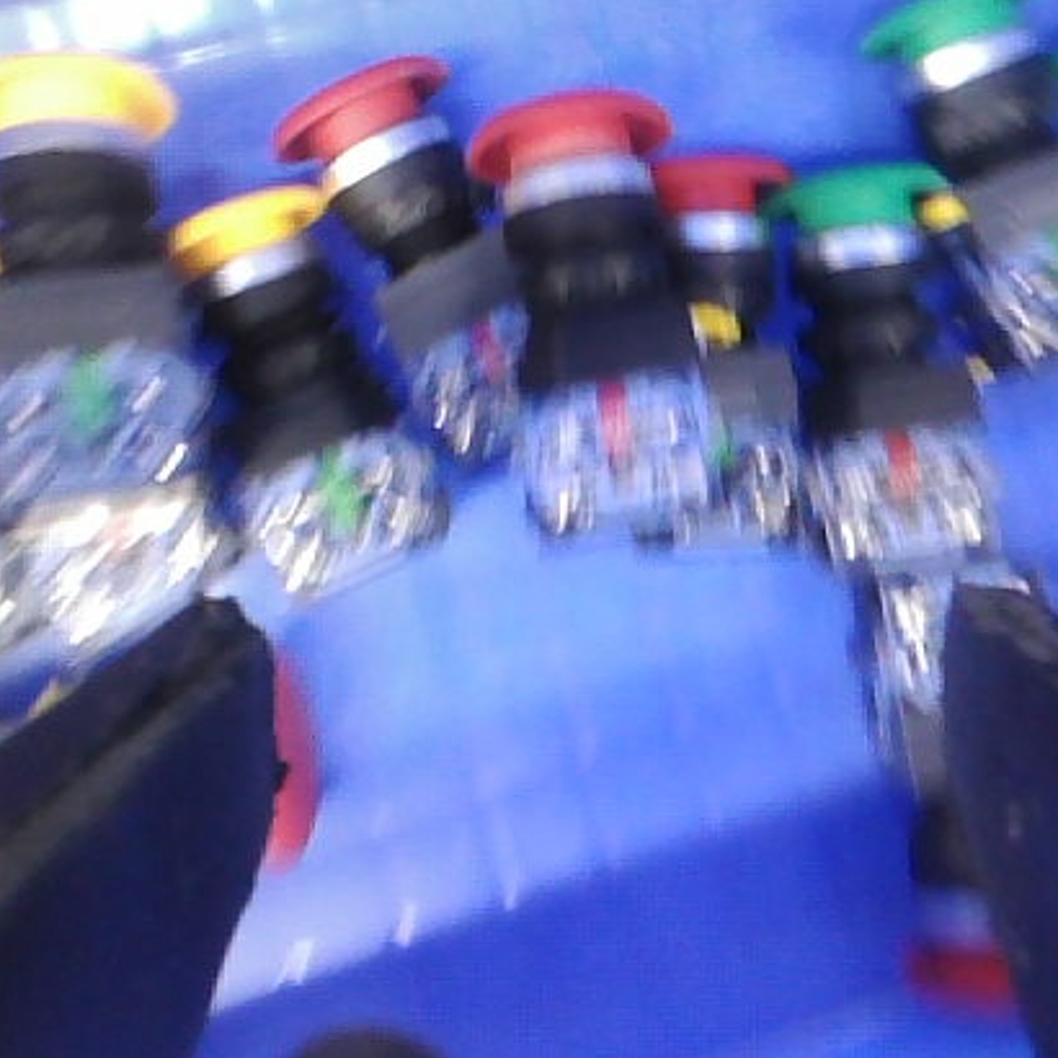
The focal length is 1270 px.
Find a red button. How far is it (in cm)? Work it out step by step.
Position in the image: (385, 96)
Edges: (277, 149), (445, 65)
Apparent size = sqrt((445 - 277)^2 + (149 - 65)^2) = 188 px
Actual size: about 3.6 cm
Depth = focal length * actual size / apparent size = 1270 * 3.6 / 188 = 24.3 cm
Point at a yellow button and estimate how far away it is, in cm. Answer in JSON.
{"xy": [76, 86], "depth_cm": 21.8}
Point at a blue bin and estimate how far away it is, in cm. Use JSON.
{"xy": [610, 839], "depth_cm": 26.5}
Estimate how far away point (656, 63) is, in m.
0.277
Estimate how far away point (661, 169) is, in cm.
24.4
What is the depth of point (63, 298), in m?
0.209
